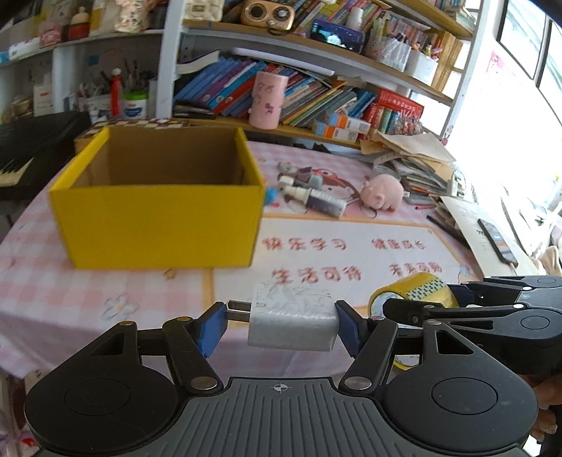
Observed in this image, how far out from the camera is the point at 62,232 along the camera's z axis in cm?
21.3

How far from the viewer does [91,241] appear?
0.767ft

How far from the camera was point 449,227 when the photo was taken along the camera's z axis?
56.0 centimetres

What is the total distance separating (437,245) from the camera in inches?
19.49

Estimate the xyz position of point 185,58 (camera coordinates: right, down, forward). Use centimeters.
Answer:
(-33.2, -62.9, 69.0)

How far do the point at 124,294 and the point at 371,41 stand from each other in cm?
85.9

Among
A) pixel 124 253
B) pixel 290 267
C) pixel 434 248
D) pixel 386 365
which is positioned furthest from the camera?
pixel 434 248

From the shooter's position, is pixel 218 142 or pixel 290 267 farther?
pixel 218 142

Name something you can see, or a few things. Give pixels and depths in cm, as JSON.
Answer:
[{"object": "white charger", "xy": [293, 322], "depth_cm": 12.5}]

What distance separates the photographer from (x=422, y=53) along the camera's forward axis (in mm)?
555

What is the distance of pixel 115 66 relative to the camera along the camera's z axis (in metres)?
0.637

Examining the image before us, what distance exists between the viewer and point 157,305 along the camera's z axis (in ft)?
0.838

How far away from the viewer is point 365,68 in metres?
0.697

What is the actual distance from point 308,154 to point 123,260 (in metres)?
0.582

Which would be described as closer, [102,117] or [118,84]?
[118,84]

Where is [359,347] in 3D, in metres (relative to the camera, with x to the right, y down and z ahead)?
(0.031, 0.042, 0.095)

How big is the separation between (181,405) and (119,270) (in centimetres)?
28.1

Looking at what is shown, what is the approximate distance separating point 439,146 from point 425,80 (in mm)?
228
